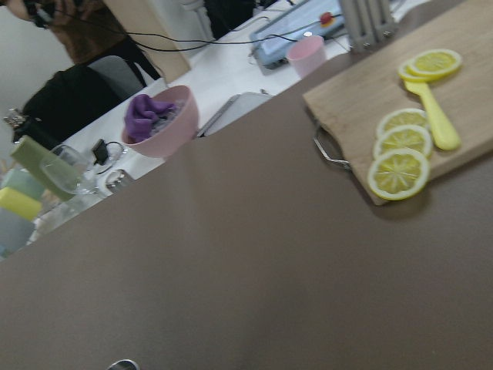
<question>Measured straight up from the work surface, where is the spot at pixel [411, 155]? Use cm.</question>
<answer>2.4 centimetres</answer>
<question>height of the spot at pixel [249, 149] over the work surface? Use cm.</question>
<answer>0.0 centimetres</answer>
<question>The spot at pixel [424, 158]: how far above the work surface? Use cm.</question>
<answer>2.4 centimetres</answer>
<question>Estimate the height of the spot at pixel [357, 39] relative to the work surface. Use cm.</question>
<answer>2.2 centimetres</answer>
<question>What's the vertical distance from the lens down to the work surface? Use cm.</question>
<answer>31.7 centimetres</answer>
